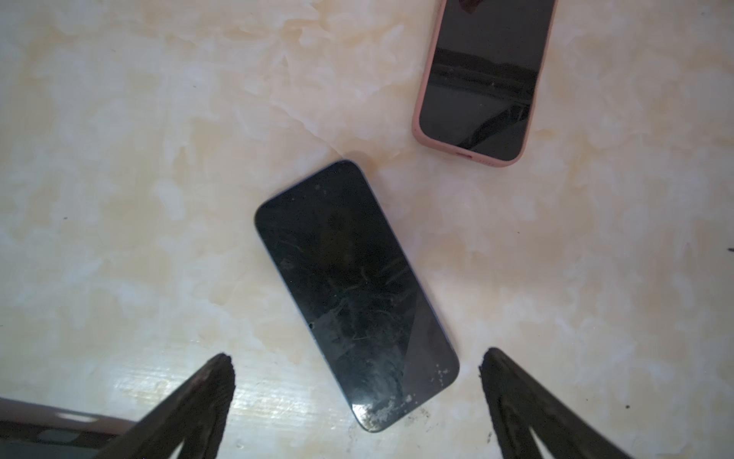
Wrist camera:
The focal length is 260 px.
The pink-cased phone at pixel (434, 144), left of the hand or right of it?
right
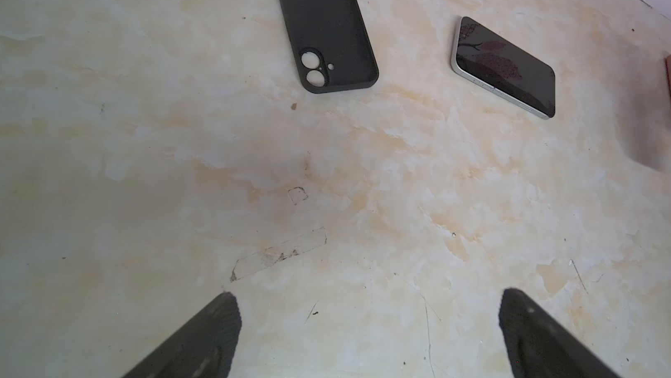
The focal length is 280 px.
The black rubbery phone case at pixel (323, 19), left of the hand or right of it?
left
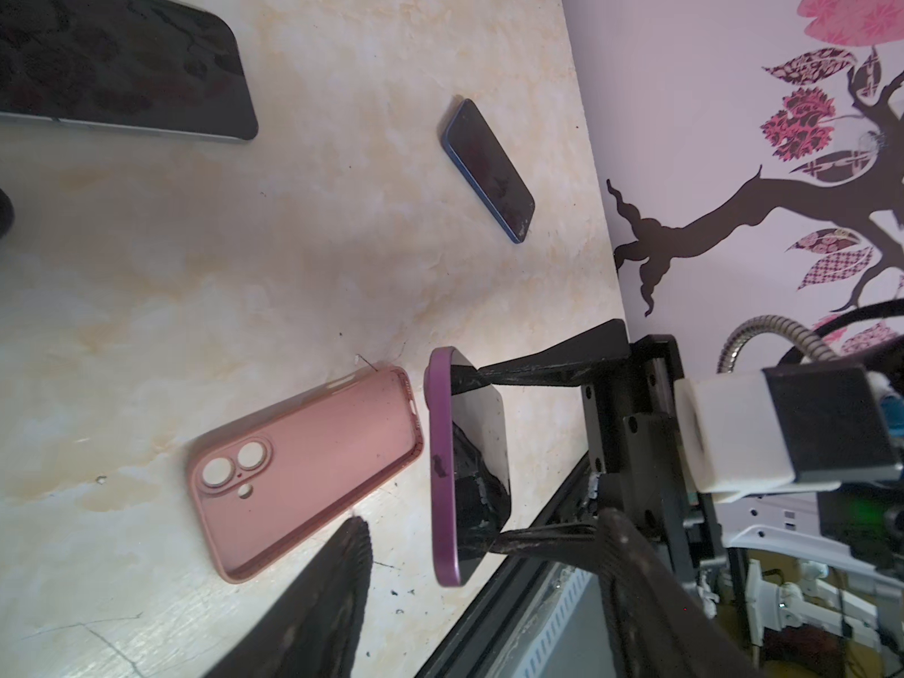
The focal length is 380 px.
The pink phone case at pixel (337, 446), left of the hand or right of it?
left
